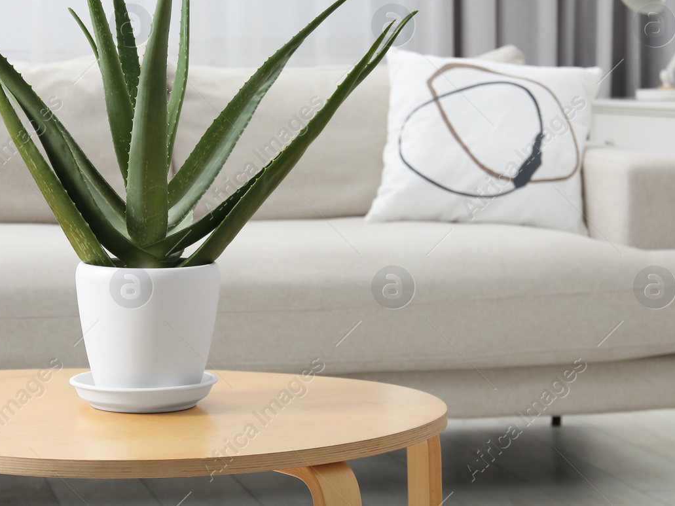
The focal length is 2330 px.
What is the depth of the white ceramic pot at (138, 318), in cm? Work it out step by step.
Endpoints: (77, 304), (218, 304)
Real size ≈ 20.1 cm
Size in the image = 218 - 77 = 141 px
Distance from the camera = focal length * real size / size in the image = 2330 * 20.1 / 141 = 332.1 cm
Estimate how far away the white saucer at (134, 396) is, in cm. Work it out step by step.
Endpoints: (68, 381), (216, 381)
Real size ≈ 21.2 cm
Size in the image = 216 - 68 = 148 px
Distance from the camera = focal length * real size / size in the image = 2330 * 21.2 / 148 = 333.8 cm
